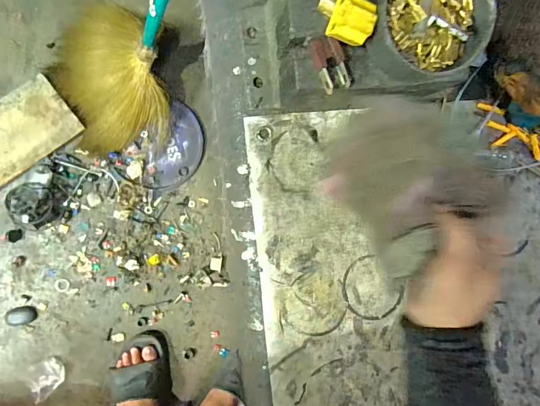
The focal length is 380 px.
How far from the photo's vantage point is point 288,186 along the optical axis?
1.255 ft

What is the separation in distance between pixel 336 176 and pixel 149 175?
0.605m

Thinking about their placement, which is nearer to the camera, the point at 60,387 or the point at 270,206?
the point at 270,206

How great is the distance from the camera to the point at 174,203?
901 millimetres

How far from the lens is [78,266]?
2.899 ft

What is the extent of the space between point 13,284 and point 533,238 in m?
0.999

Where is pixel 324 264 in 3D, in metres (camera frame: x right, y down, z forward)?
(0.057, 0.064, 0.395)

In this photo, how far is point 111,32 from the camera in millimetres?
829

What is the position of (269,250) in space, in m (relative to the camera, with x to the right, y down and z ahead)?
(0.000, 0.047, 0.384)

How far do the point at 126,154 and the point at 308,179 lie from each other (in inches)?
24.38

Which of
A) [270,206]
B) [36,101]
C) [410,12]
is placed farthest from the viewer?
[36,101]

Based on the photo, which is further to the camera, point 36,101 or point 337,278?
point 36,101

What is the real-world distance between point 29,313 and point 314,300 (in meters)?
0.786

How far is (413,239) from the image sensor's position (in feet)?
0.977

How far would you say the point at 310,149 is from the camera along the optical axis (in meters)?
0.383

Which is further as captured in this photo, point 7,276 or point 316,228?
point 7,276

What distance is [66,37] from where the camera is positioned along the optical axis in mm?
823

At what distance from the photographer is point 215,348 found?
94.0cm

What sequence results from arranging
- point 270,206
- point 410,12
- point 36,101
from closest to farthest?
point 410,12, point 270,206, point 36,101

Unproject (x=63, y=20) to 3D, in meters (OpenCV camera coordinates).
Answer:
(-0.458, -0.406, 0.833)

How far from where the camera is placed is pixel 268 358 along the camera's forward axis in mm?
395

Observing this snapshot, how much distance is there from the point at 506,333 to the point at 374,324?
0.519ft

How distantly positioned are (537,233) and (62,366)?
98.1 centimetres
